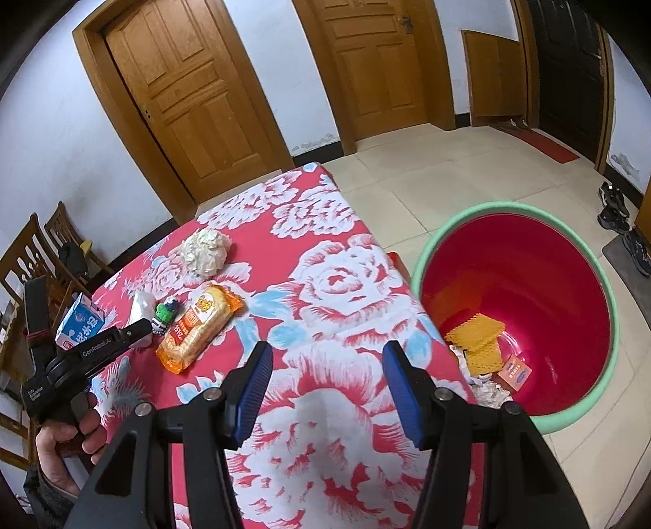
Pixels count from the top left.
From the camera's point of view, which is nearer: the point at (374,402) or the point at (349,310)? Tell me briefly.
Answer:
The point at (374,402) is the nearer one.
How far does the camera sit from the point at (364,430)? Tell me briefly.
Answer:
About 5.1 inches.
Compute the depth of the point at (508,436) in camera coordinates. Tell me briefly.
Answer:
I'd estimate 2.0 inches.
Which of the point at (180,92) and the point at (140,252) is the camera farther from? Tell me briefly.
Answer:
The farther one is the point at (140,252).
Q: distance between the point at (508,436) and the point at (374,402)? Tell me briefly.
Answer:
3.8 inches or so.
